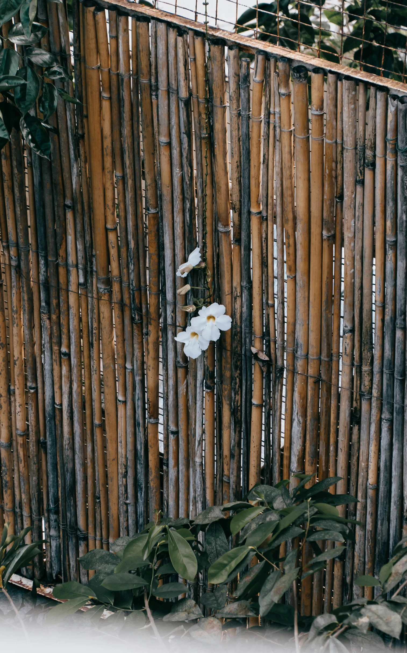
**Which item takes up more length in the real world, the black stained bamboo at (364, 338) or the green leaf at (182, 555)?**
the black stained bamboo

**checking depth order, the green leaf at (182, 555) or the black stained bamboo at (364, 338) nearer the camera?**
the green leaf

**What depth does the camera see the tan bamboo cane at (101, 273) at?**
~2.1 m

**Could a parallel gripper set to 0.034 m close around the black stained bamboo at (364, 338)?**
yes

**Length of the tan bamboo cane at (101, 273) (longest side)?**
~1.2 m

